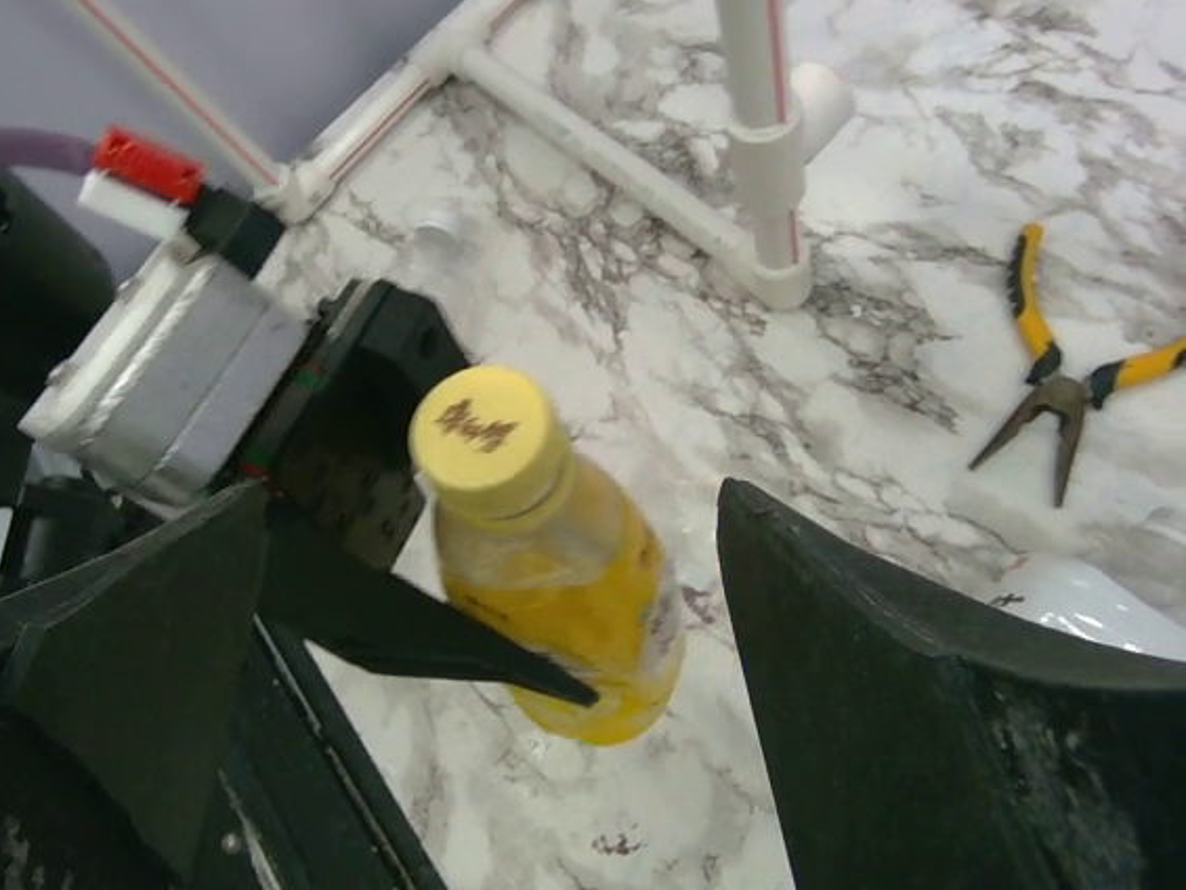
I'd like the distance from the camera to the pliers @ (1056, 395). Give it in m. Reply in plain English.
The distance from the camera to the pliers @ (1056, 395) is 0.427 m.
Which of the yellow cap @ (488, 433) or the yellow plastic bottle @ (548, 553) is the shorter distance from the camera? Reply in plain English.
Measured from the camera, the closer of the yellow cap @ (488, 433) and the yellow plastic bottle @ (548, 553) is the yellow cap.
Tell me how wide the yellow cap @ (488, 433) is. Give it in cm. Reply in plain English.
The width across the yellow cap @ (488, 433) works out to 2.8 cm.
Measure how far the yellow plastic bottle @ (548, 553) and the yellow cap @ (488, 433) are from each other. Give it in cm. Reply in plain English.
A straight line from the yellow plastic bottle @ (548, 553) to the yellow cap @ (488, 433) would be 4.0 cm long.
